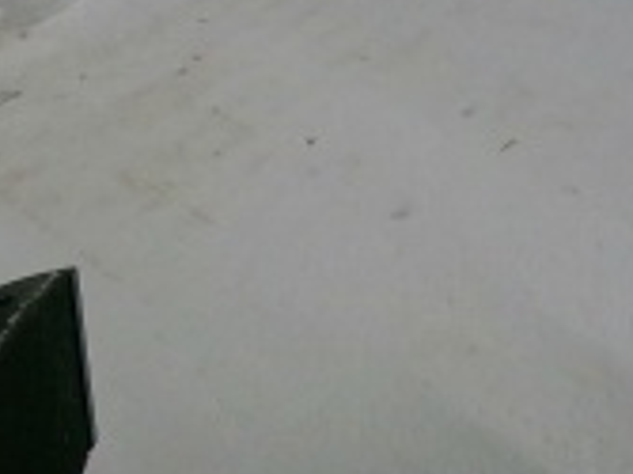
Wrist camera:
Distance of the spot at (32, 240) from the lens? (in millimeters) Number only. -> 172
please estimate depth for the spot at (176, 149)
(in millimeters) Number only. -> 191
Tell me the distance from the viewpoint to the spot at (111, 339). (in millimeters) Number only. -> 151
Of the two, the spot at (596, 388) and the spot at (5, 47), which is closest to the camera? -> spot at (596, 388)
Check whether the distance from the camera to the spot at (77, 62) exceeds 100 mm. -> yes
